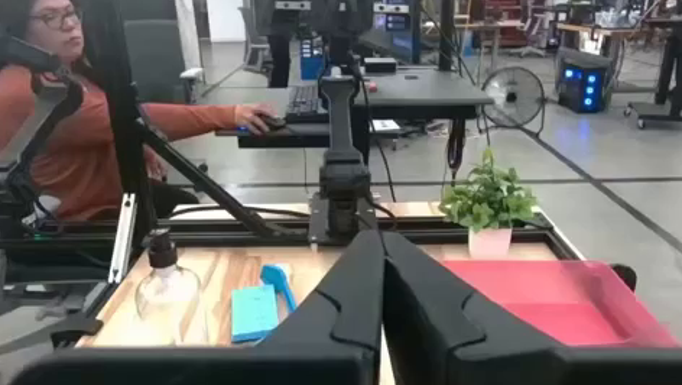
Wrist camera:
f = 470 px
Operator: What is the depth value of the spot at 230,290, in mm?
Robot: Close to 643 mm.
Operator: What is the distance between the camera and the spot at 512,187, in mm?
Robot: Roughly 662 mm.
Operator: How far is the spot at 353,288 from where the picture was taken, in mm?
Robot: Roughly 76 mm from the viewpoint.
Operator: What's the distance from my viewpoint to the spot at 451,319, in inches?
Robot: It's about 3 in away.
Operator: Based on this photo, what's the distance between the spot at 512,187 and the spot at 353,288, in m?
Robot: I'd say 0.63 m.
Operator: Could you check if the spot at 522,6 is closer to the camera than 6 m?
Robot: yep
